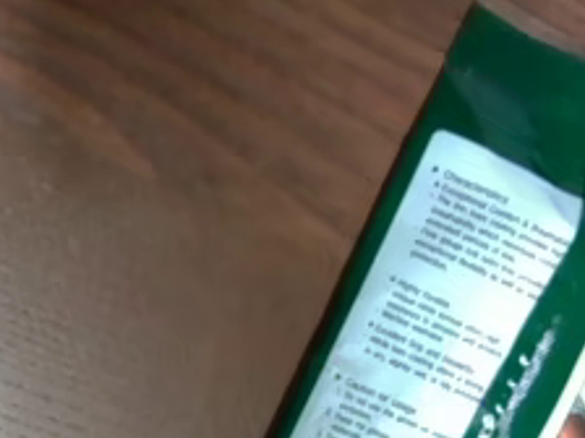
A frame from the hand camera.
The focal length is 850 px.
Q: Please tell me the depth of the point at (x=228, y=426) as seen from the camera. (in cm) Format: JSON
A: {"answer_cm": 26.0}
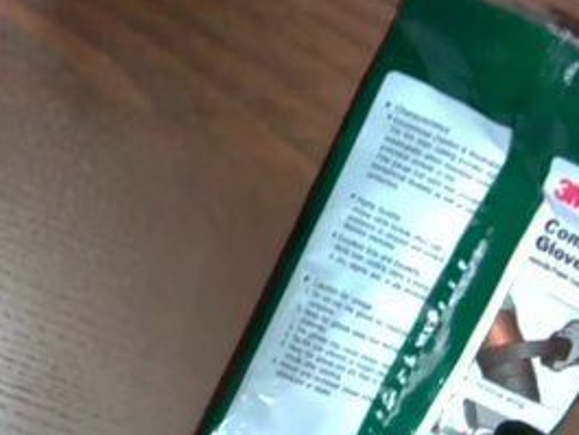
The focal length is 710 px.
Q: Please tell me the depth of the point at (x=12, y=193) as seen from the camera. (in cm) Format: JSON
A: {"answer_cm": 23.6}
